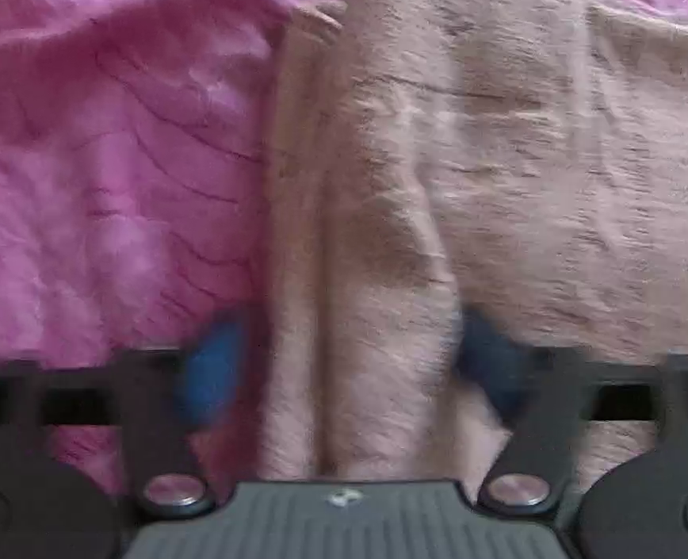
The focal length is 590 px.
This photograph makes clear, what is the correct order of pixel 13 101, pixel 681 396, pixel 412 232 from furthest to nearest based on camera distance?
pixel 13 101 > pixel 412 232 > pixel 681 396

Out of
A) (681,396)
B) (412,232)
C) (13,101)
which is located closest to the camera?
(681,396)

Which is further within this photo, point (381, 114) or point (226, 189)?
point (226, 189)

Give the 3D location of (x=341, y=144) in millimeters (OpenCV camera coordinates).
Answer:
(-1, -34, 145)

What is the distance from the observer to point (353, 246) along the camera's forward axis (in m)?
0.14

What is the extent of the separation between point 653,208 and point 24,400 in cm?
17.5

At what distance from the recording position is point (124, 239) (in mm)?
179

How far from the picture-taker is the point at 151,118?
0.602 ft

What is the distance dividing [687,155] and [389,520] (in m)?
0.17

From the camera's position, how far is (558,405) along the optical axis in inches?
3.18

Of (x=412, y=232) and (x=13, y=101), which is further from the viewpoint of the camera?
(x=13, y=101)

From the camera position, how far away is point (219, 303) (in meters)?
0.18

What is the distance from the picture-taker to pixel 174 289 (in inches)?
7.13

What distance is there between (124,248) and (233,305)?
0.130 ft

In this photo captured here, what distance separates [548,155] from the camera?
163mm

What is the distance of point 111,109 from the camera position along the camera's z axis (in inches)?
7.12

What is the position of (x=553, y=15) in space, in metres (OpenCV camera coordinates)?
(0.067, -0.081, 0.163)

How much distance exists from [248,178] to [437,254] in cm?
7.5

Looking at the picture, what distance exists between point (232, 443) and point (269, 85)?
116 millimetres

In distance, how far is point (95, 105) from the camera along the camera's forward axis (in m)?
0.18

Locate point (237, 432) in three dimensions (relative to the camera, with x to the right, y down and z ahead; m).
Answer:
(-0.032, 0.047, 0.173)

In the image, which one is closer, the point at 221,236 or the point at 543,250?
the point at 543,250

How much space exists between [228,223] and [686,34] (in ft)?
0.62
